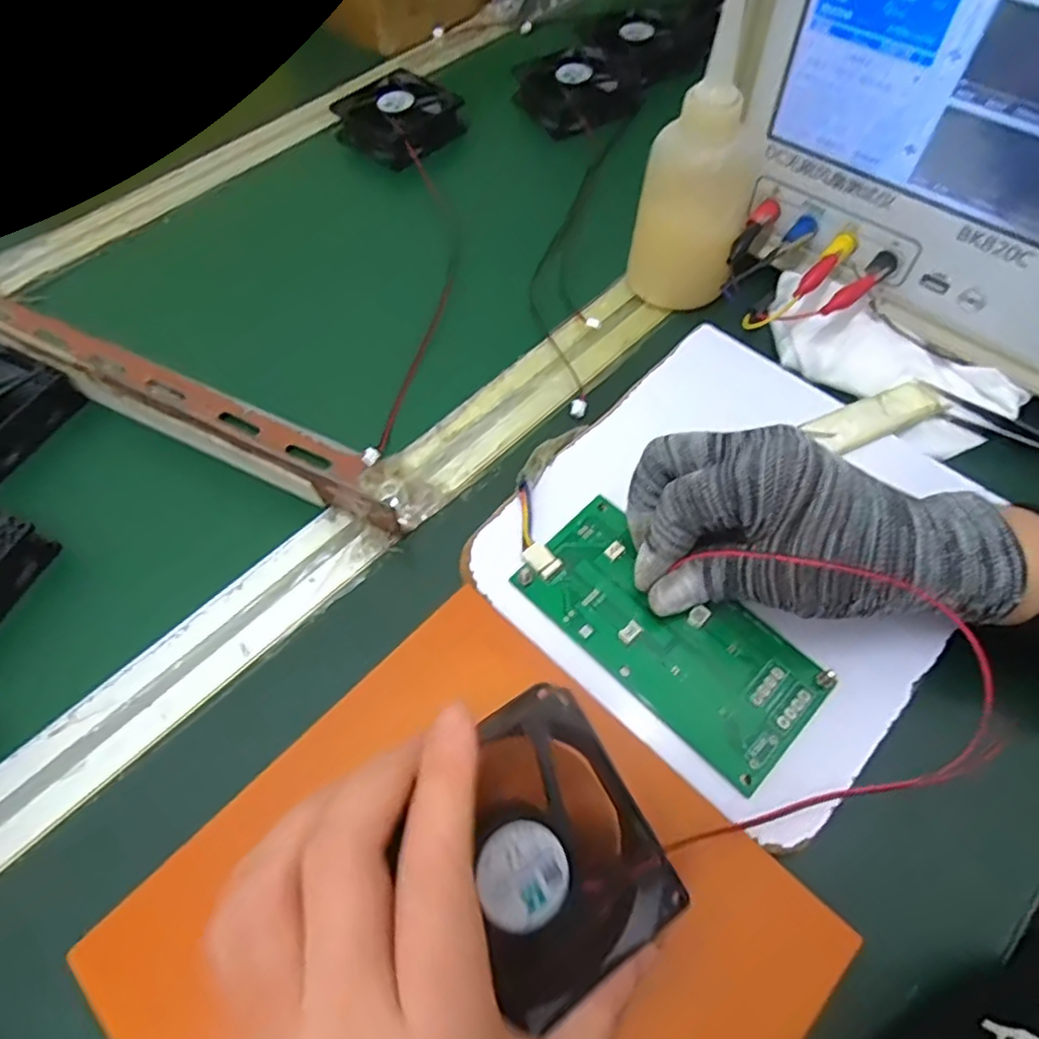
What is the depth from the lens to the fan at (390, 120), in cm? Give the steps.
Edges: (348, 147), (451, 91)
Physical size across the line of sight ~ 9.4 cm
Apparent size = sqrt((451 - 348)**2 + (147 - 91)**2) = 117 px
Focal length ~ 650 px
Depth = focal length * physical size / apparent size = 650 * 9.4 / 117 = 52.2 cm
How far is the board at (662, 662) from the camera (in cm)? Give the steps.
Edges: (550, 538), (793, 742)
Physical size across the line of sight ~ 14.2 cm
Apparent size = sqrt((793 - 550)**2 + (742 - 538)**2) = 317 px
Depth = focal length * physical size / apparent size = 650 * 14.2 / 317 = 29.1 cm
